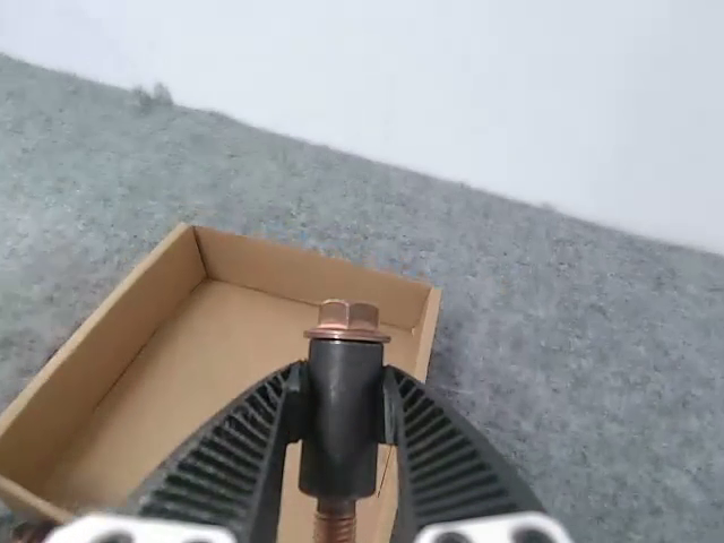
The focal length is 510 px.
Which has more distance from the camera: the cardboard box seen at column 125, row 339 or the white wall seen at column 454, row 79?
The white wall is more distant.
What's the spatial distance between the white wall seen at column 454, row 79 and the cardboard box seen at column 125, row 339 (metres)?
Straight line: 0.278 metres.
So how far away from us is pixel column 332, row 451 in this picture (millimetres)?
Looks like 110 millimetres.
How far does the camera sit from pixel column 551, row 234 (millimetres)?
382 millimetres.
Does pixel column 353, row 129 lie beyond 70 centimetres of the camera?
no
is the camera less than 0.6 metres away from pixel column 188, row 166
yes
